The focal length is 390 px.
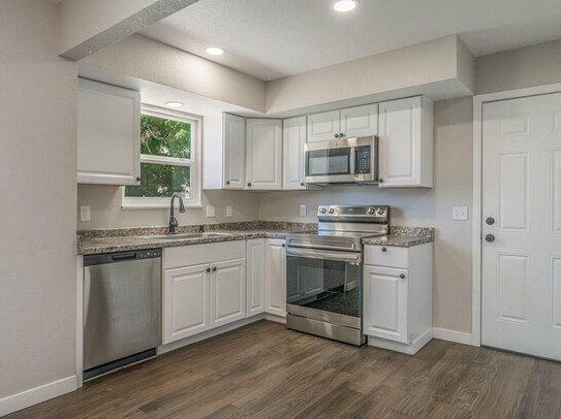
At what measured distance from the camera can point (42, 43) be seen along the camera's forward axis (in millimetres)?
2263

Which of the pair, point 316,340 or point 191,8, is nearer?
point 191,8

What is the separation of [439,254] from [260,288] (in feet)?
5.46

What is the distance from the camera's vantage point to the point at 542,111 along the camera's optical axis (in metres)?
3.01

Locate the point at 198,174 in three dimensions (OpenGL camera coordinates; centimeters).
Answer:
(-85, 36, -404)

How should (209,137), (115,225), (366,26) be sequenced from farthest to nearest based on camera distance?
(209,137) > (115,225) > (366,26)

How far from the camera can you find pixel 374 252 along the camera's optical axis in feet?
10.4

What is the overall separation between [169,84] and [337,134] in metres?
1.56

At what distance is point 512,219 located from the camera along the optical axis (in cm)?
315

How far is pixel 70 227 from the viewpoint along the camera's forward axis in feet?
7.91

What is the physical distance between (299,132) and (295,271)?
1408 millimetres

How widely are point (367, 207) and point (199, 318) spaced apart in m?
1.84

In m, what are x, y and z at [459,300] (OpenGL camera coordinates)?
(1.53, -0.78, -3.38)

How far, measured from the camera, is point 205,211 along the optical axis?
13.3 feet

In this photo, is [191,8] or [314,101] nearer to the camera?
[191,8]

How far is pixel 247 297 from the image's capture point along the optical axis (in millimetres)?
3651

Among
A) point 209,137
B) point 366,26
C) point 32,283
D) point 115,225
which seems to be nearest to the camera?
point 32,283

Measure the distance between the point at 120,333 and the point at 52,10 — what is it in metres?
2.10

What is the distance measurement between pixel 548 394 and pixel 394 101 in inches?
92.5

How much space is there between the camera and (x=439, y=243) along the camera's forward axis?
345 cm

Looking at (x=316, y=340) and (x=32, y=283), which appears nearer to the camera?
(x=32, y=283)

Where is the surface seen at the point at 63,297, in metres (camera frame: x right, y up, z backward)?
(-1.34, -0.54, -2.38)

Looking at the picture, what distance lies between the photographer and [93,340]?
8.26 ft
